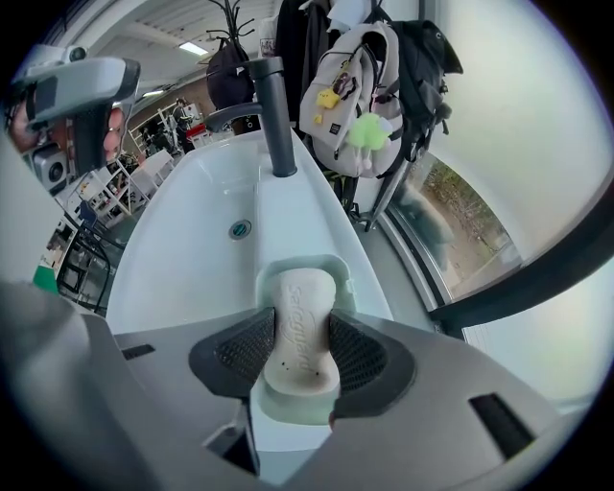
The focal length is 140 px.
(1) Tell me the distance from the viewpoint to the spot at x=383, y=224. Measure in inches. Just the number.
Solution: 43.5
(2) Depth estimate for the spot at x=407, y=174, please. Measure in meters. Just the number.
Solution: 0.969
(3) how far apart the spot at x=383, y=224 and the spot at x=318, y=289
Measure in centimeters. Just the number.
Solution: 121.6
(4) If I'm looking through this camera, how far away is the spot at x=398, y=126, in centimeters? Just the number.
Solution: 29.0
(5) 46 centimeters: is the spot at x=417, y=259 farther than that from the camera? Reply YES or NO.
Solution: YES
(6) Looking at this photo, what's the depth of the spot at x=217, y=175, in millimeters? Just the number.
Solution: 410
